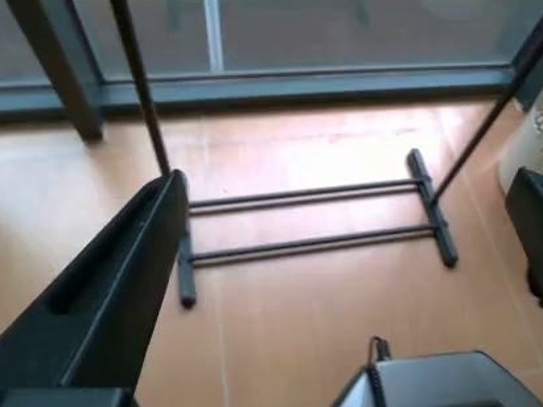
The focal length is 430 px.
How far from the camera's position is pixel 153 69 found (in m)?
1.397

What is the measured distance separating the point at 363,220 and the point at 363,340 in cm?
35.5

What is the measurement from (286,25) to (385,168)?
0.539 metres

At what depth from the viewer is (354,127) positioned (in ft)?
4.741

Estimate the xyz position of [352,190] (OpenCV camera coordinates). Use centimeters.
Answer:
(25.1, -3.9, 131.8)

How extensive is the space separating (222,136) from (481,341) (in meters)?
0.974

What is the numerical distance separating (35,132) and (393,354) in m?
1.231

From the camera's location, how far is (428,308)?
1.148 meters

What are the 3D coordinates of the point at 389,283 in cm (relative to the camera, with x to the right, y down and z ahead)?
(33.0, 22.4, 118.1)

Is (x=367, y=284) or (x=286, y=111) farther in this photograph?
(x=286, y=111)

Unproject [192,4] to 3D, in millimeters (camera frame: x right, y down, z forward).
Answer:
(-217, -552, 1217)

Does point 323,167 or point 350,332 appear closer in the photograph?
point 350,332

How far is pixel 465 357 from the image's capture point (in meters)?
0.846

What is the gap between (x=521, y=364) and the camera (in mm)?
1076

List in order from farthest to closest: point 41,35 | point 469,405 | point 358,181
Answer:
point 358,181, point 41,35, point 469,405

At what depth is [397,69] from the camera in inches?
59.03

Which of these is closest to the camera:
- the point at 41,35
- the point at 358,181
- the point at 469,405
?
the point at 469,405

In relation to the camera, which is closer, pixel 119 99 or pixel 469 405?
pixel 469 405

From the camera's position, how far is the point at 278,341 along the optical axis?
1096mm

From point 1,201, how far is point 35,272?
0.819ft

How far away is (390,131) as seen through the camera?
4.744 feet

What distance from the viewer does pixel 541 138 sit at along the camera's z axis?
1075 millimetres

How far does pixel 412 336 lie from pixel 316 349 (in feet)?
0.860
